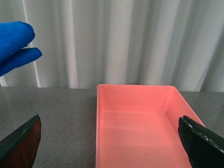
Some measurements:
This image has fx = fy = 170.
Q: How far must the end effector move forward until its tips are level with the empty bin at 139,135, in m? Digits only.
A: 0.261
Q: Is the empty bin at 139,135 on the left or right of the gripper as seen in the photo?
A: right
